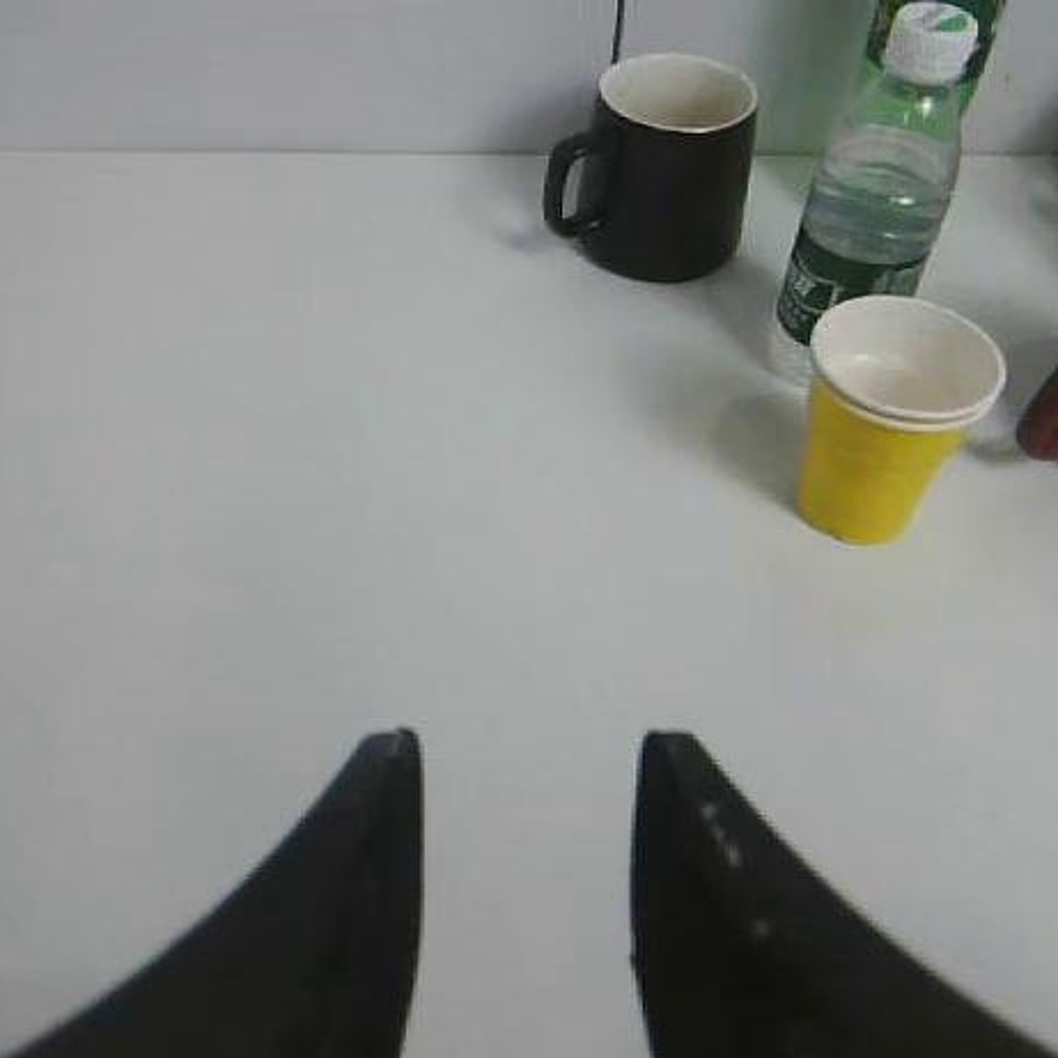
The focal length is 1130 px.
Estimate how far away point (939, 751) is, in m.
0.401
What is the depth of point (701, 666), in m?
0.422
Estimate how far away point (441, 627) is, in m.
0.430
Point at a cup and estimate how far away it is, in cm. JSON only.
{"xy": [666, 154], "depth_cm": 55.0}
